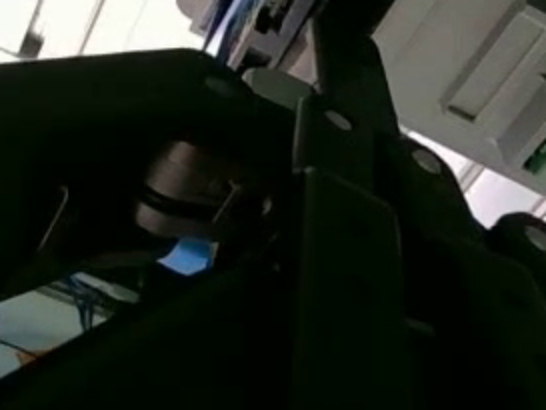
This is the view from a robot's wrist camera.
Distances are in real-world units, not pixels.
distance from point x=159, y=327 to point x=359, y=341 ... 20 millimeters
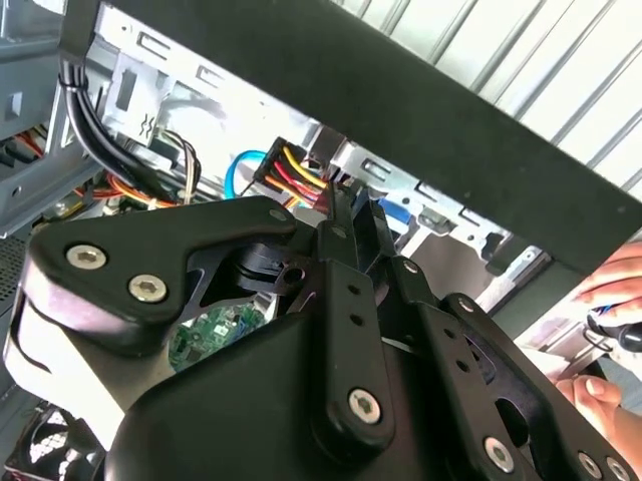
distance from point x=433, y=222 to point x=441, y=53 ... 169 millimeters
